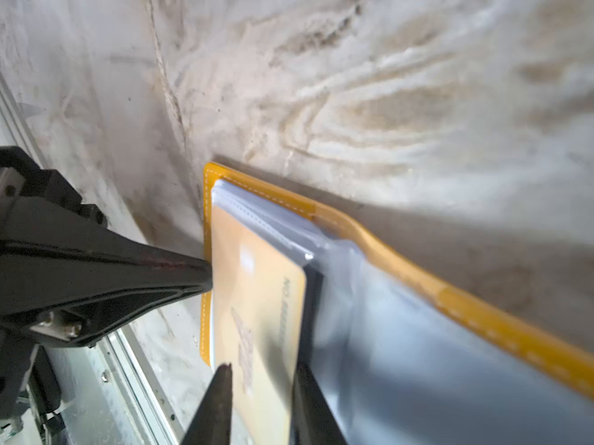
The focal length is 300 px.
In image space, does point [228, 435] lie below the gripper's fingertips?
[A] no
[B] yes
[B]

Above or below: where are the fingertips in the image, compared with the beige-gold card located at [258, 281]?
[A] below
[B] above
[A]

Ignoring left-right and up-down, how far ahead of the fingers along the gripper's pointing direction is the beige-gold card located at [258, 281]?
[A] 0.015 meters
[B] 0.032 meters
[A]

